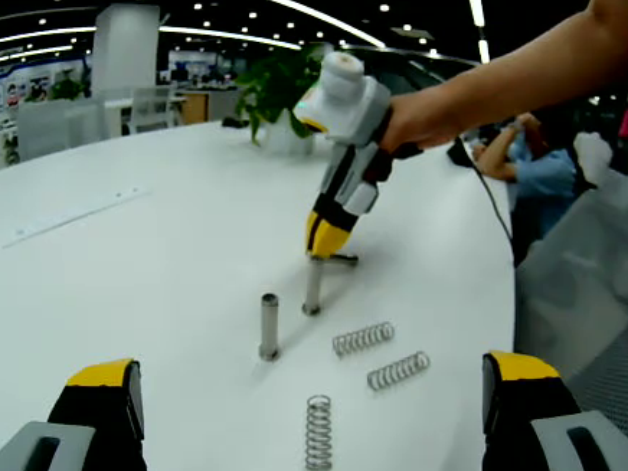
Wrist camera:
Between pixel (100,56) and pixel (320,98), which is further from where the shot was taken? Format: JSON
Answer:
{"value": "pixel (100,56)"}
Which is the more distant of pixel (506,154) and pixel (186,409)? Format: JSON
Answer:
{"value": "pixel (506,154)"}
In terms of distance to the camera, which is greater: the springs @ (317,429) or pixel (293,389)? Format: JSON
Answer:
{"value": "pixel (293,389)"}
